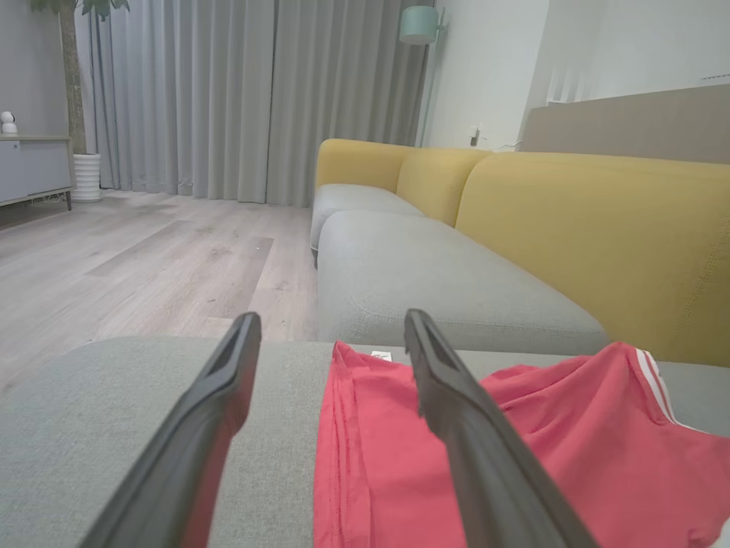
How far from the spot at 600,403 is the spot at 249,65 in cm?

approximately 391.7 cm

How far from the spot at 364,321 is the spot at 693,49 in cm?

approximately 160.8 cm

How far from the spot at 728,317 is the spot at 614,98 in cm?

approximately 98.2 cm

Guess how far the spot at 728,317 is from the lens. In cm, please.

approximately 70.8 cm

